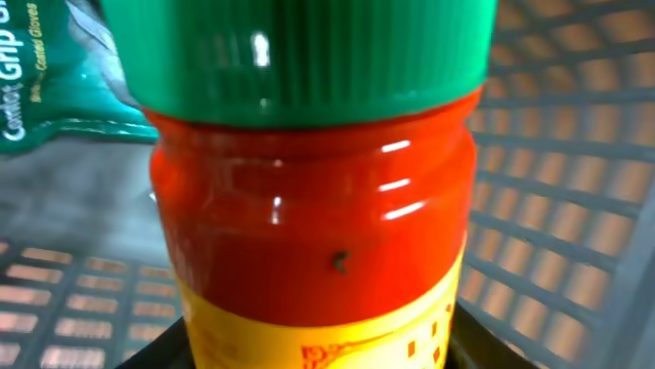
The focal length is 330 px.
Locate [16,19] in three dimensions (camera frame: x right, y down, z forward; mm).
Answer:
(-143, -75, 151)

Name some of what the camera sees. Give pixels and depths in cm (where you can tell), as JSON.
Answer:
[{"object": "green packet", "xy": [51, 71], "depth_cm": 18.2}, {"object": "red jar", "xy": [318, 214]}]

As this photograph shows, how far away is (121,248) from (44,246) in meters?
0.047

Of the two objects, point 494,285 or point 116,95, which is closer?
point 116,95

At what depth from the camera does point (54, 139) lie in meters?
0.238

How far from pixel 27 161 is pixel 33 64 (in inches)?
3.81

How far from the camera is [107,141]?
252 millimetres

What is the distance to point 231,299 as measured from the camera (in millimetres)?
50

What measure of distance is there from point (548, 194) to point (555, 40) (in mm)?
103

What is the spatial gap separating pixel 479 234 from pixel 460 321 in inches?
9.05

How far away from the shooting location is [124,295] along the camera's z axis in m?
0.219

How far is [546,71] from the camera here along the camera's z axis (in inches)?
8.77

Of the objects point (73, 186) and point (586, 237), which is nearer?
point (586, 237)

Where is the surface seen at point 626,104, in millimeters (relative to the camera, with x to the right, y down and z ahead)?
(183, -50, 202)

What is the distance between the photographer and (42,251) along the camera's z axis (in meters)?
0.224

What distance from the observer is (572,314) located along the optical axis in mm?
208

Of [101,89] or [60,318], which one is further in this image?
[101,89]

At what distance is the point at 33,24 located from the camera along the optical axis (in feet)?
0.513
